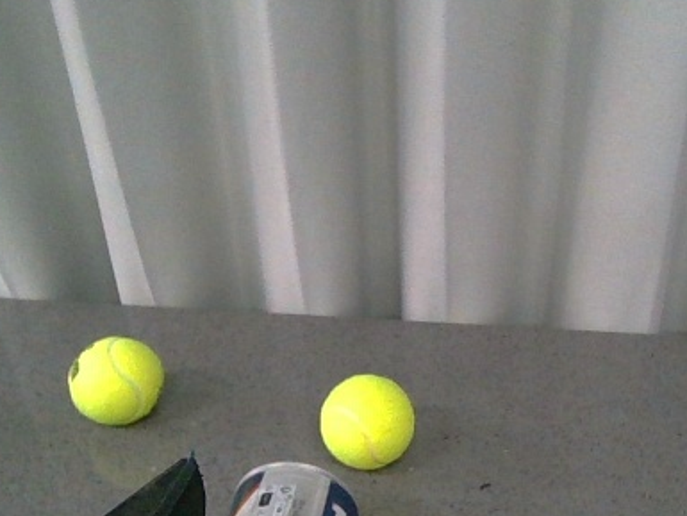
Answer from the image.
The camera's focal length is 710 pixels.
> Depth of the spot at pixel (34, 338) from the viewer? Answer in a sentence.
It's roughly 713 mm from the lens.
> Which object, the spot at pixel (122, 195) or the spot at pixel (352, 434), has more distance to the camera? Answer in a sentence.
The spot at pixel (122, 195) is deeper.
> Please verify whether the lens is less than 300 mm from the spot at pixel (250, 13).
No.
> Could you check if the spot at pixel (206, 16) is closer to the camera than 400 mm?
No.
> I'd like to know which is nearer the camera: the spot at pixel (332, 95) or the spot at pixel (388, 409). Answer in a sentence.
It's the spot at pixel (388, 409).
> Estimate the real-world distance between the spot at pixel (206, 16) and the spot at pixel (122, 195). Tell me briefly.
Somewhere around 181 mm.
